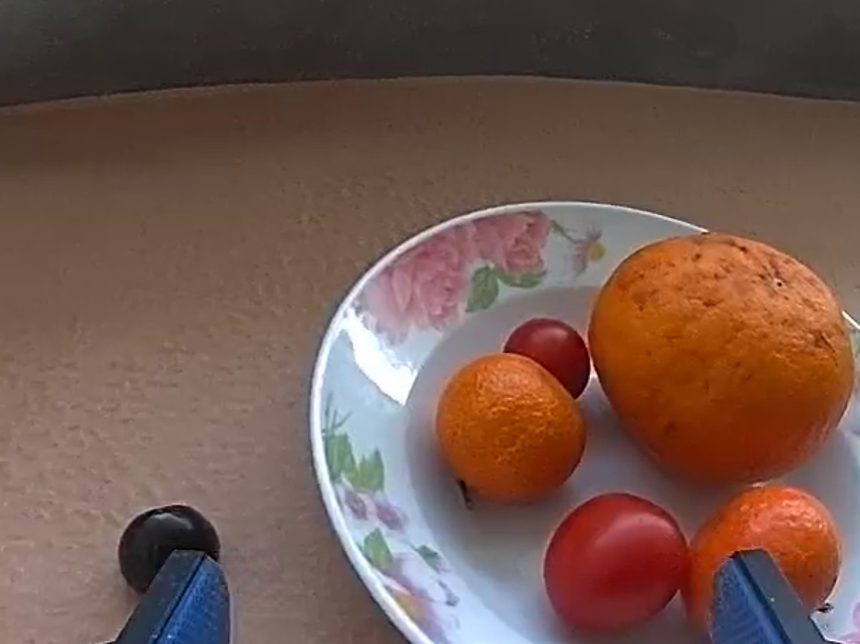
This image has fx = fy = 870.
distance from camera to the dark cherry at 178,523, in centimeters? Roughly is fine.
Roughly 18 cm from the viewpoint.

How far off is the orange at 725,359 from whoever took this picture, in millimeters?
Roughly 199 mm.

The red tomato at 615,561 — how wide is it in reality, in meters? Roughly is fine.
The red tomato at 615,561: about 0.03 m.

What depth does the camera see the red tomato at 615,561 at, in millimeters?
Approximately 185 mm.

